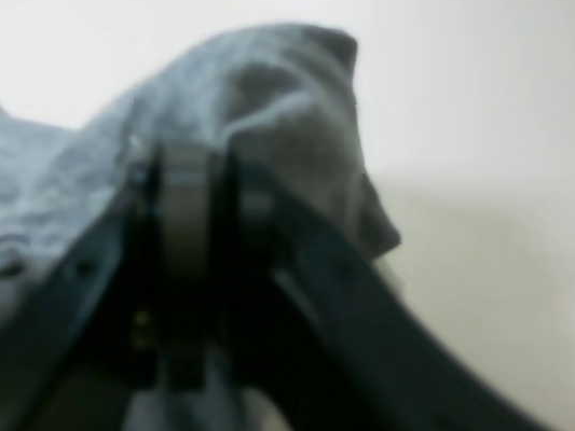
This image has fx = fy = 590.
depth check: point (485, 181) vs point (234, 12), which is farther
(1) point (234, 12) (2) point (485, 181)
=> 1
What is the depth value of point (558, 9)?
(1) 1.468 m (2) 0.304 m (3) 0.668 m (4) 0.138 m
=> 2
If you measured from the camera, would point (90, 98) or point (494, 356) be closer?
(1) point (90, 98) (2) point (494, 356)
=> 2
